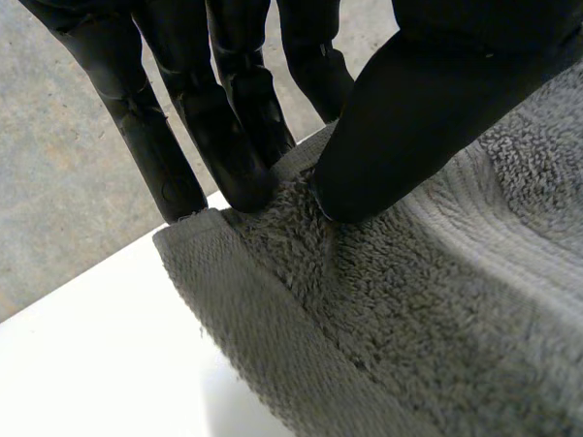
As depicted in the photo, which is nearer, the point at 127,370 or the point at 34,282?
the point at 127,370

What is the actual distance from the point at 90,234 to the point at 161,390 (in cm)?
37.4

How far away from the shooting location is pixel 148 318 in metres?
0.330

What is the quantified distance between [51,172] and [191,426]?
44.0 cm

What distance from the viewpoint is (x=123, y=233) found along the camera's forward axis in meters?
0.559

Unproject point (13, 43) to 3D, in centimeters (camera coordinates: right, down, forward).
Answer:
(-34.0, -21.5, 46.2)

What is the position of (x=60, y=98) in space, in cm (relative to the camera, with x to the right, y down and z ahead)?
(-30.1, -15.7, 49.3)

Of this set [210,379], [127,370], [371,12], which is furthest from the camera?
[371,12]

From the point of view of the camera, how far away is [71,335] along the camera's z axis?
0.376 m

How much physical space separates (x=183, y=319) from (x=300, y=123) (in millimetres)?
421

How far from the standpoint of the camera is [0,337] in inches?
18.51

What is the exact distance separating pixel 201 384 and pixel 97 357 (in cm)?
13.8

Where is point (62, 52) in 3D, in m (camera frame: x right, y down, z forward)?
(-0.293, -0.213, 0.483)

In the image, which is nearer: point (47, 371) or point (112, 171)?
point (47, 371)

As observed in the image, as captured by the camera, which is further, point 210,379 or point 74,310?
point 74,310

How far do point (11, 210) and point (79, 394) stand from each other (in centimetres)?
33.5

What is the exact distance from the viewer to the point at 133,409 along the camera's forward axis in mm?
238

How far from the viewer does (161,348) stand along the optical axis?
28.0cm

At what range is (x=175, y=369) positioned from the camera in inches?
9.92

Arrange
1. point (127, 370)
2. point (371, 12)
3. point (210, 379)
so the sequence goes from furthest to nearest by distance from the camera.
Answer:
point (371, 12), point (127, 370), point (210, 379)

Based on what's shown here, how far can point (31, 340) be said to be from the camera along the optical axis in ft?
1.356

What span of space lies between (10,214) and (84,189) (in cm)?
9.5

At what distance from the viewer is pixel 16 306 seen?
1.717ft
